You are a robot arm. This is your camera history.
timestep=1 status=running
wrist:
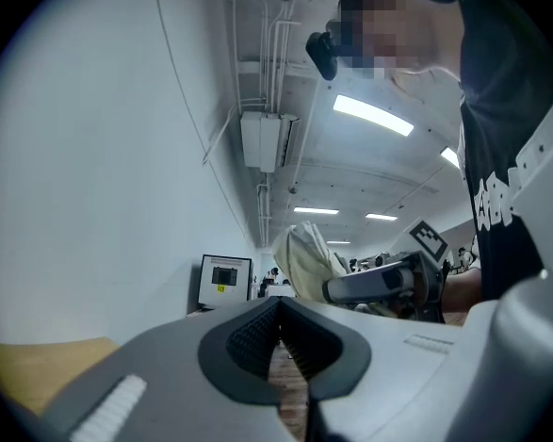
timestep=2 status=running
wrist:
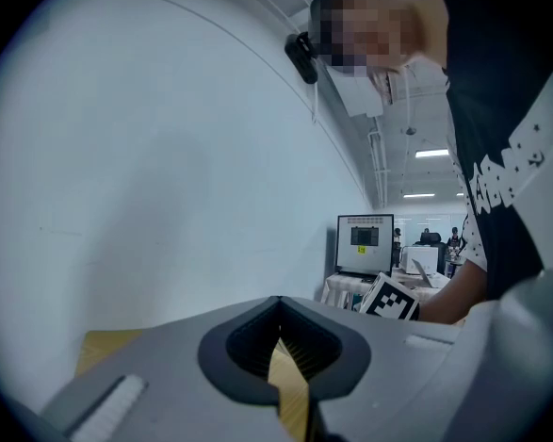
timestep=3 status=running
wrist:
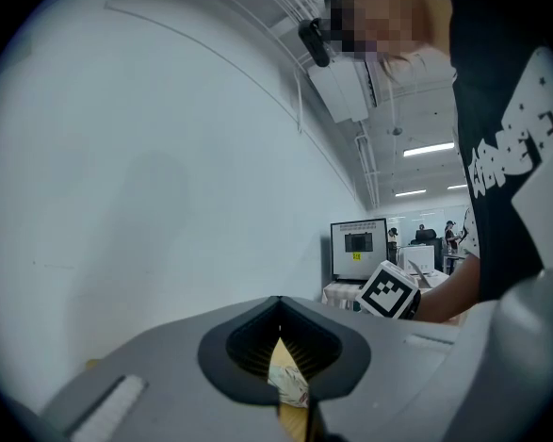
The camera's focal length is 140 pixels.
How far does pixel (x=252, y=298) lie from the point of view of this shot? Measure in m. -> 0.5
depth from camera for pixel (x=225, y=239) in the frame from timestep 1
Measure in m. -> 2.0
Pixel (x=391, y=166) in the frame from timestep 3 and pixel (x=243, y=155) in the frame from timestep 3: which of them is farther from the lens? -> pixel (x=391, y=166) in the frame from timestep 3
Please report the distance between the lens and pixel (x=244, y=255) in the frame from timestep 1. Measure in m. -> 3.7
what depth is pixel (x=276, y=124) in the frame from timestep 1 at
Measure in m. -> 1.6
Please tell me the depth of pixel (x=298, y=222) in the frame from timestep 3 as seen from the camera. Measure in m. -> 0.9
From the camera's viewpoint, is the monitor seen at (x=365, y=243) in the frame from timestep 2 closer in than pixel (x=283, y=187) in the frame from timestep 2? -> no
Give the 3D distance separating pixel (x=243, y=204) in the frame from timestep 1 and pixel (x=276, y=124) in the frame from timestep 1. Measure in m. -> 2.1
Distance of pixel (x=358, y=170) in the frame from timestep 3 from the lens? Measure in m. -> 3.7
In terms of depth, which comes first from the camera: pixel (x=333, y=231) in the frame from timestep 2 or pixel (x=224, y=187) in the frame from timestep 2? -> pixel (x=224, y=187) in the frame from timestep 2
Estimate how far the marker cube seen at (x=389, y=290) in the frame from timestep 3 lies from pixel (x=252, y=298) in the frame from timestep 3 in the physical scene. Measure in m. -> 0.5
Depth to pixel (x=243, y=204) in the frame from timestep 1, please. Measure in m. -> 3.4
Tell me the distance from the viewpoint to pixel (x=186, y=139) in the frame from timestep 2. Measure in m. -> 0.4
